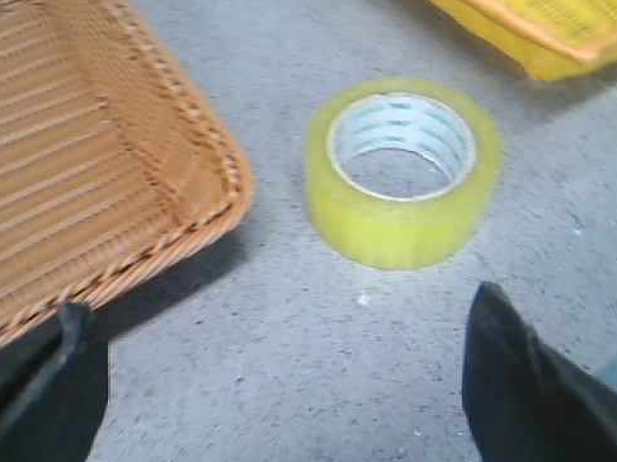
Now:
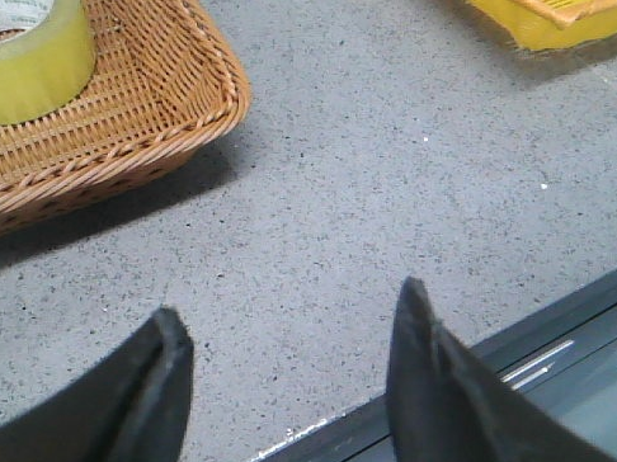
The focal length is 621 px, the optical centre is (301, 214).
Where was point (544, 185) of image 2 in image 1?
[577, 231]
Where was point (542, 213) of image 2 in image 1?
[580, 264]
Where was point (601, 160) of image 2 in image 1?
out of view
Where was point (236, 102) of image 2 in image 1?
[239, 191]
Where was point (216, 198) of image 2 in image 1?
[226, 287]
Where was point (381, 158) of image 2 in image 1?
hidden
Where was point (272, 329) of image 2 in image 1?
[303, 436]
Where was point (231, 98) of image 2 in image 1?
[233, 187]
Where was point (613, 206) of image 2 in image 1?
out of view
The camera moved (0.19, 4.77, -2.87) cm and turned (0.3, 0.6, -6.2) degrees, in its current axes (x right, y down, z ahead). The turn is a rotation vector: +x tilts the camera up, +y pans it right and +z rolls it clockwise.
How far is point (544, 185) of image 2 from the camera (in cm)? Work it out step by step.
In image 1: (577, 231)
Lens distortion: small
Without the rotation = (577, 231) rotated by (-0.3, -0.6, 6.2) degrees = (566, 263)
Shift in y = 263 - 185 = 78 px
Pixels from centre = 263 - 214 = 49 px
Depth = (focal length · move down - pixels from centre · move ahead) / shift = (621 · 4.77 - 49 · (-2.87)) / 78 = (2962.17 - (-140.63)) / 78 = 3102.8 / 78 = 39.8 cm
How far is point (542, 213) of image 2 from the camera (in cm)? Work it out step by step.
In image 1: (580, 264)
Lens distortion: small
Without the rotation = (580, 264) rotated by (-0.3, -0.6, 6.2) degrees = (565, 296)
Shift in y = 296 - 213 = 83 px
Pixels from centre = 296 - 214 = 82 px
Depth = (focal length · move down - pixels from centre · move ahead) / shift = (621 · 4.77 - 82 · (-2.87)) / 83 = (2962.17 - (-235.34)) / 83 = 3197.51 / 83 = 38.5 cm
